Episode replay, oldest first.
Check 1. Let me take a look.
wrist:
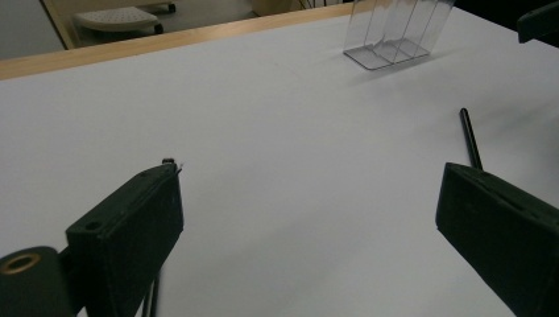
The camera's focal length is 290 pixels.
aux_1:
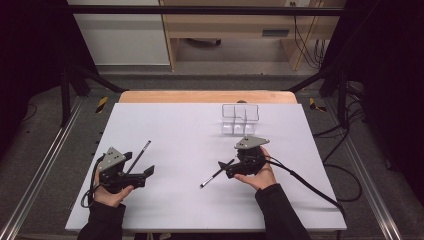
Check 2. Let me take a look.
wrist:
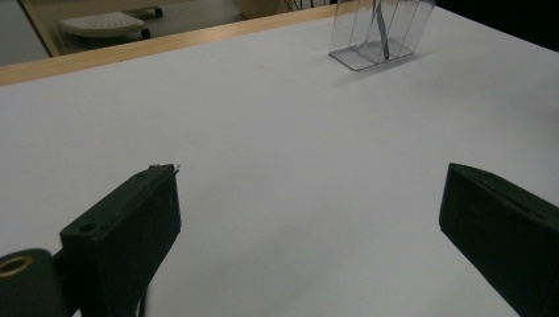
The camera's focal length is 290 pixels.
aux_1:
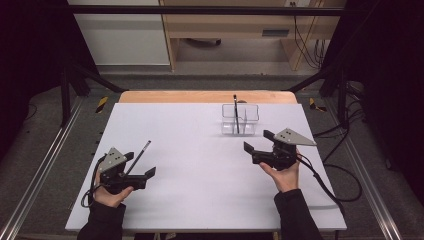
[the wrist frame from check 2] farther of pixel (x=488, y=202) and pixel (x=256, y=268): pixel (x=256, y=268)
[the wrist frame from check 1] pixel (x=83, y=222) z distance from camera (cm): 6.1
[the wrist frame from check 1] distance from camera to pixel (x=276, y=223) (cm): 21.3
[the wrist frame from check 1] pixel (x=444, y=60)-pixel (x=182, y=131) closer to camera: pixel (x=182, y=131)
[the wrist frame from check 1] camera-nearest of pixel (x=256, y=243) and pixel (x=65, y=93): pixel (x=256, y=243)
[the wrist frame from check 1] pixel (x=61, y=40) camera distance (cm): 115.3
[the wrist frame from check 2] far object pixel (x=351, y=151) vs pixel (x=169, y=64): pixel (x=169, y=64)
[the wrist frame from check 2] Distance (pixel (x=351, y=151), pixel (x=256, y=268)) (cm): 14.3
